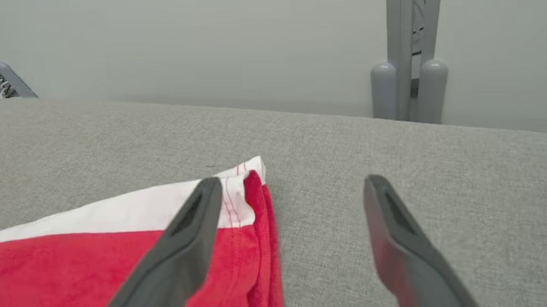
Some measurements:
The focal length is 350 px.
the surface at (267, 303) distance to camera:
194mm
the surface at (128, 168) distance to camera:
312mm
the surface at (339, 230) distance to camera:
223mm
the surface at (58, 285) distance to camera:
219mm
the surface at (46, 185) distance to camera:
321mm
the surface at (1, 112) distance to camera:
466mm
